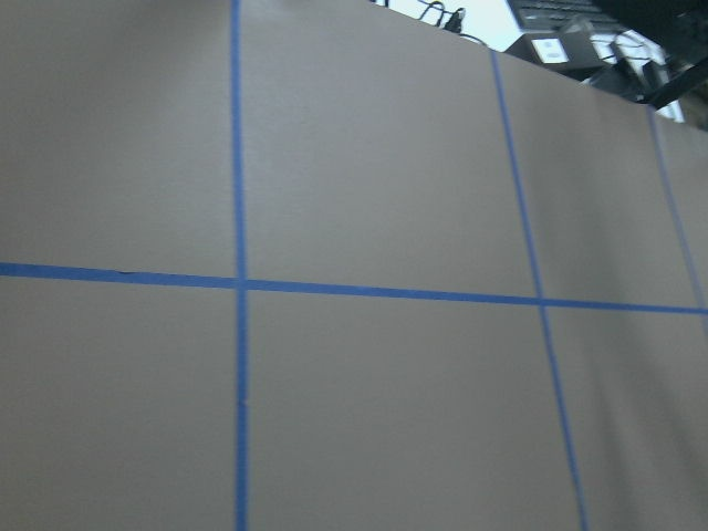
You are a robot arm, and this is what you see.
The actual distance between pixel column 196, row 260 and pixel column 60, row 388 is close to 0.141 m.
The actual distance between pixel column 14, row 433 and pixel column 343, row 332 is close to 0.265 m.
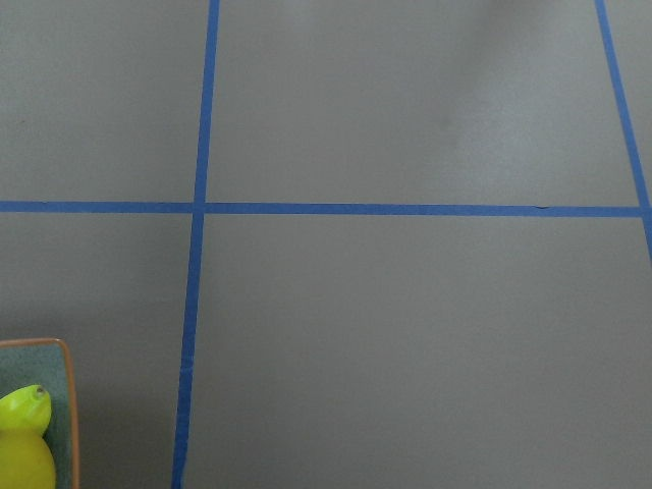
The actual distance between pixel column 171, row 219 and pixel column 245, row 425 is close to 0.182 m.
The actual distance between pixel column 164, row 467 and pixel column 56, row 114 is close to 0.323 m.
